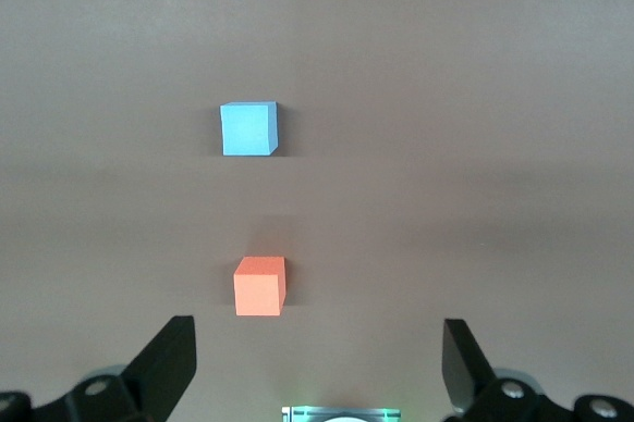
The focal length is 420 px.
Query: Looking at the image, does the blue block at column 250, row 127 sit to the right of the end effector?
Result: No.
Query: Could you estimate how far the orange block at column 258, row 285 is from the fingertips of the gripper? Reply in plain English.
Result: My estimate: 43.4 cm.
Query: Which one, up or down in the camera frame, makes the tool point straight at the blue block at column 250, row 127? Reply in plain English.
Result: Up, in the image.
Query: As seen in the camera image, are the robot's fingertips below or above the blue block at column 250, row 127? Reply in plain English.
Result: The robot's fingertips appear below the blue block at column 250, row 127 in the camera image.
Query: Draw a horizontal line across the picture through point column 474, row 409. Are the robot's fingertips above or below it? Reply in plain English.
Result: In the picture, the robot's fingertips are above point column 474, row 409.
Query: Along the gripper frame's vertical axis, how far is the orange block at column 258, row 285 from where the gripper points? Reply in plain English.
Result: It's 13.8 cm down in the gripper's frame.
